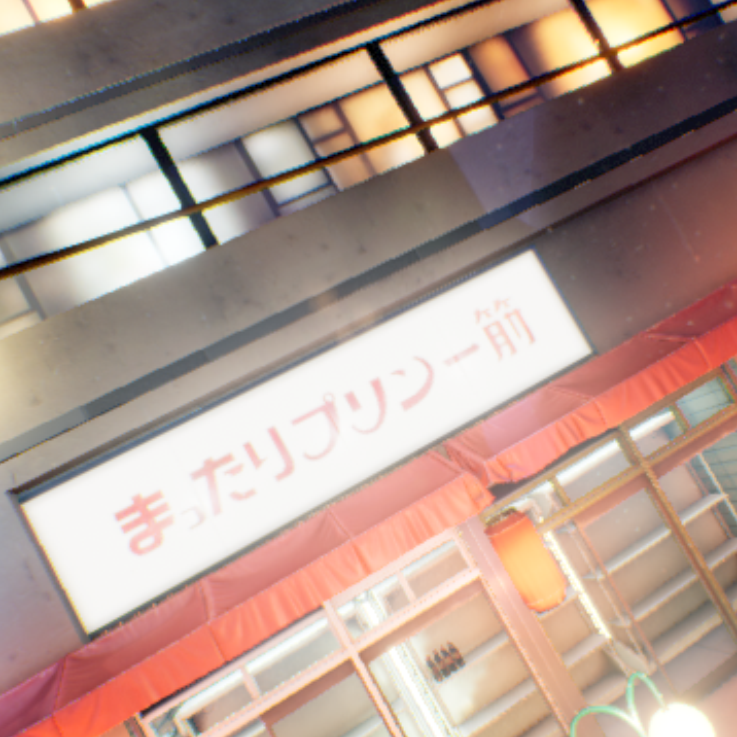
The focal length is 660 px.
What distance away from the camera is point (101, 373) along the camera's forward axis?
6.73 meters

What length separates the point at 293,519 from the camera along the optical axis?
6759 mm

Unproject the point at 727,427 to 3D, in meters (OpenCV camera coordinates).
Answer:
(4.29, 0.71, 7.49)

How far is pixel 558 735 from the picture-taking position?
24.6ft

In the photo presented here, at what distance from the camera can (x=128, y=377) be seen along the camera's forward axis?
6743 mm

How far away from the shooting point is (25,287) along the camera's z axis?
312 inches

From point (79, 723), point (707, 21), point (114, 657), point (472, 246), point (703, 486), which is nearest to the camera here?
point (79, 723)

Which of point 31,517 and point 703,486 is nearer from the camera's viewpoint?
point 31,517

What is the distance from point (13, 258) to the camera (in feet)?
26.3

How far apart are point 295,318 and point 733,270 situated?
18.2 ft

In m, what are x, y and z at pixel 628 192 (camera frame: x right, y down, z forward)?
(3.29, -2.17, 8.23)

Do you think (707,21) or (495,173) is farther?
(707,21)

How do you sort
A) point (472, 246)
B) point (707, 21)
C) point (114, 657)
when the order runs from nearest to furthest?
1. point (114, 657)
2. point (472, 246)
3. point (707, 21)

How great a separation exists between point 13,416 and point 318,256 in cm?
337

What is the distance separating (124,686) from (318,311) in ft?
12.9

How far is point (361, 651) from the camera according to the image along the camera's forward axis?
6.45m

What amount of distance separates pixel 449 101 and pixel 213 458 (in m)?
5.73

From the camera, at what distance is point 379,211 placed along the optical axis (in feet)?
24.6

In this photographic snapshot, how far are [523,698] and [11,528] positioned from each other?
590cm

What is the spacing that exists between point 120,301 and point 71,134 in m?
1.88

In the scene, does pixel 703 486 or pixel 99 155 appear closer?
pixel 99 155

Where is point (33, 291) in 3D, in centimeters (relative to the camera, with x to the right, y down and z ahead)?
(-376, -83, 793)

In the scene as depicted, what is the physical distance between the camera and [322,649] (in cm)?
798
